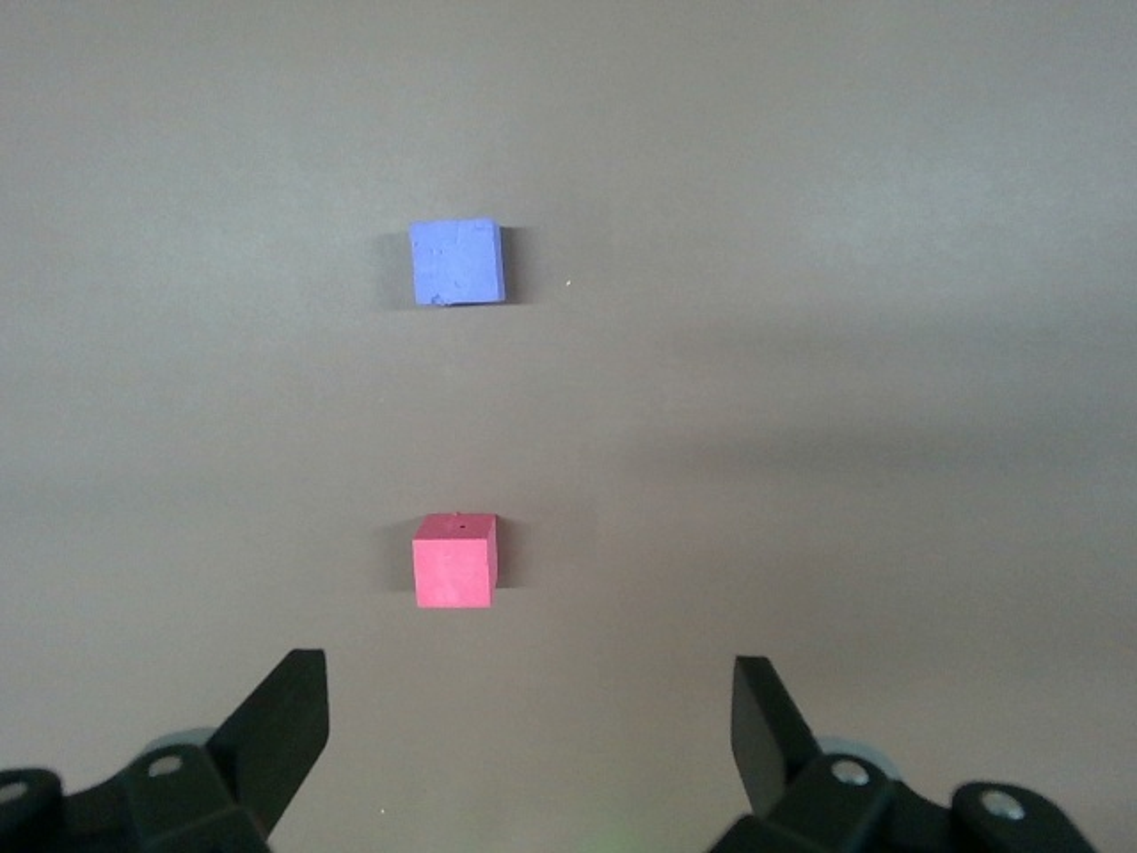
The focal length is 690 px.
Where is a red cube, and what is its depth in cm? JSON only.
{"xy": [457, 564], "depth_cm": 55.0}
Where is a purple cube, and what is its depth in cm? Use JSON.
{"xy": [457, 265], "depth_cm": 50.2}
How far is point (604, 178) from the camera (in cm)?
54.5
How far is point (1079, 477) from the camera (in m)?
0.600
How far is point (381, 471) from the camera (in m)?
0.594
